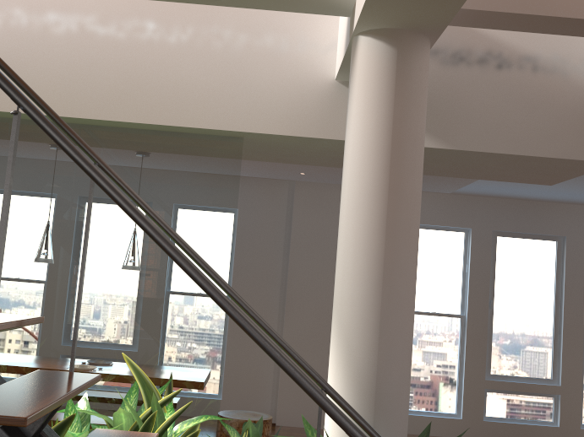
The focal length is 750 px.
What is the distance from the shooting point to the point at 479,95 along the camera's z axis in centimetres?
385

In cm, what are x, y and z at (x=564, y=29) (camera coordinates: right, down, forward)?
(118, -82, 325)

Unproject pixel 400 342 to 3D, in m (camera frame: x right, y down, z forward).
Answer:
(0.42, 0.48, 2.93)

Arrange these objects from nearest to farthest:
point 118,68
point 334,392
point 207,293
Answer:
point 207,293, point 334,392, point 118,68

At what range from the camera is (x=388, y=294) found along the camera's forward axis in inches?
115

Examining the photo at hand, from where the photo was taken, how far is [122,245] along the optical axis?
3848 mm

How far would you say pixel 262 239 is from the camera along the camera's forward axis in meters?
8.48

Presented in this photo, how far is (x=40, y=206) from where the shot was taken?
3846 millimetres

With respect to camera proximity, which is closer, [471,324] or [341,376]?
[341,376]

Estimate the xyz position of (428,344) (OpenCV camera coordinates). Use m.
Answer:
(1.54, 1.42, 8.55)

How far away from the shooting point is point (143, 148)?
12.8 feet

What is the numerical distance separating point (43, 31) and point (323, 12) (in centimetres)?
151

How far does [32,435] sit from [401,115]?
181 centimetres

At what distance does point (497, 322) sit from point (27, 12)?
21.2 feet

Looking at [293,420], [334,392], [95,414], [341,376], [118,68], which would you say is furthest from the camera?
[293,420]

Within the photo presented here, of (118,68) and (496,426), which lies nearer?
(118,68)

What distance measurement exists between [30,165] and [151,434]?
202 centimetres

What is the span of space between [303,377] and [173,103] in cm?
243

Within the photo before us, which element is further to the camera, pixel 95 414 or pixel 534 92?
pixel 534 92

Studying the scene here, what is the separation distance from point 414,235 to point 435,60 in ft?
4.11

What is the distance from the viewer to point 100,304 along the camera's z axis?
3816mm

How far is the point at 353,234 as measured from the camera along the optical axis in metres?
2.98

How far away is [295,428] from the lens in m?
8.09
